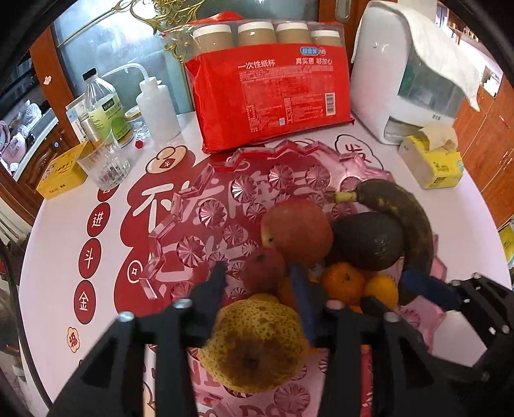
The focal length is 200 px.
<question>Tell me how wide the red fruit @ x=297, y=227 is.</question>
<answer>6.6 cm</answer>
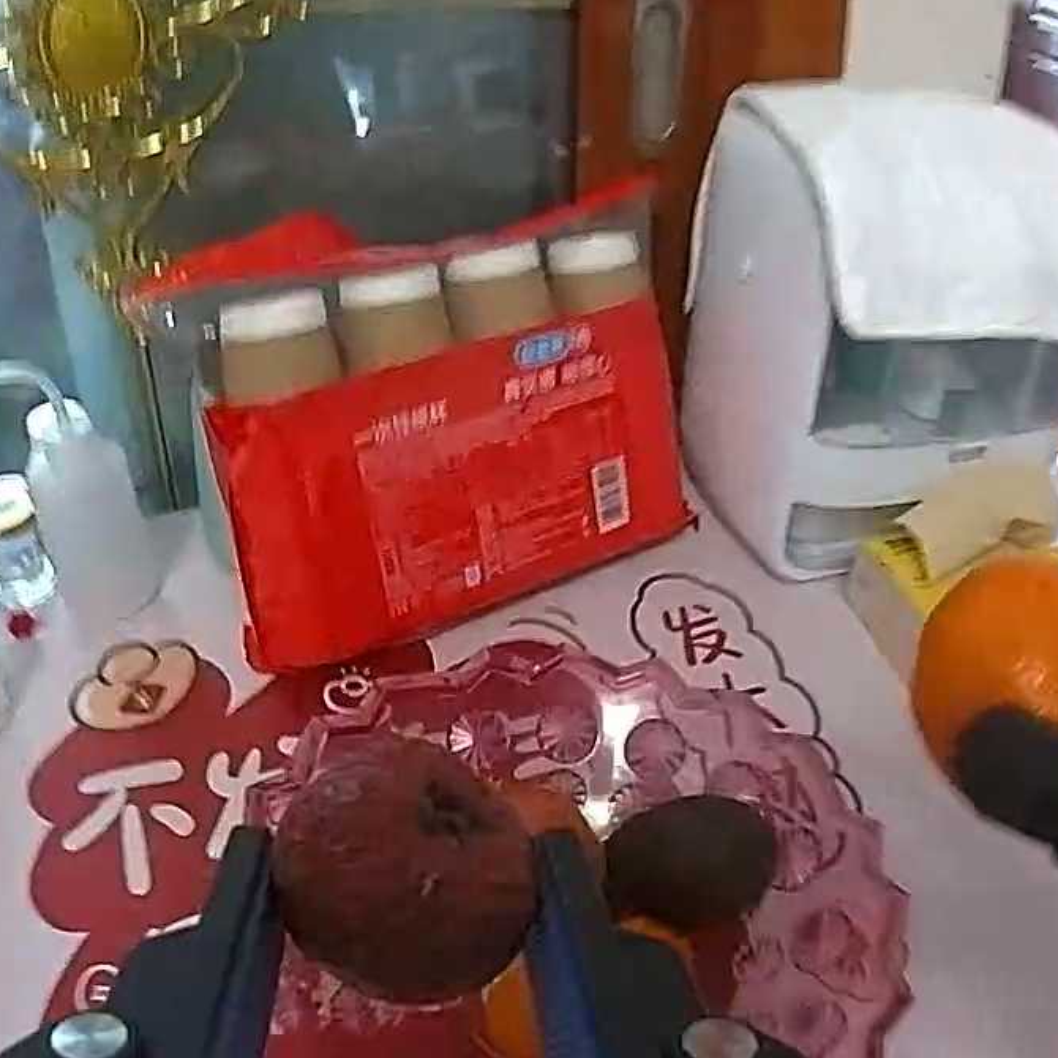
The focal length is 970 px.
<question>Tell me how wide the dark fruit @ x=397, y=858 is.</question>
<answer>3.0 cm</answer>
